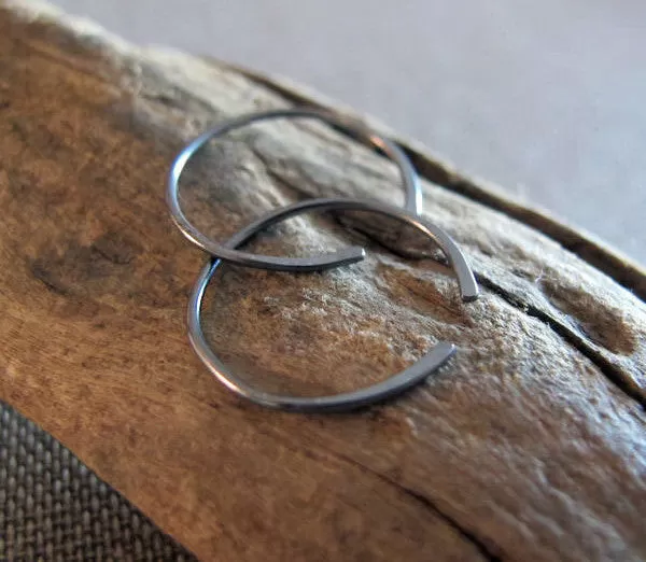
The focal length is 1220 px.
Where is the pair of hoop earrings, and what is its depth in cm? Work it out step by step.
Location: (313, 262)
Edge pixels: (208, 130), (410, 387)
Apparent size = √((410 - 208)² + (387 - 130)²) = 327 px
True size ≈ 2.0 cm
Distance = focal length × true size / apparent size = 1220 × 2.0 / 327 = 7.5 cm
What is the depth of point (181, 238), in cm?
7.8
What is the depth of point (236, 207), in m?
0.080
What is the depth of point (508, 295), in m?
0.074
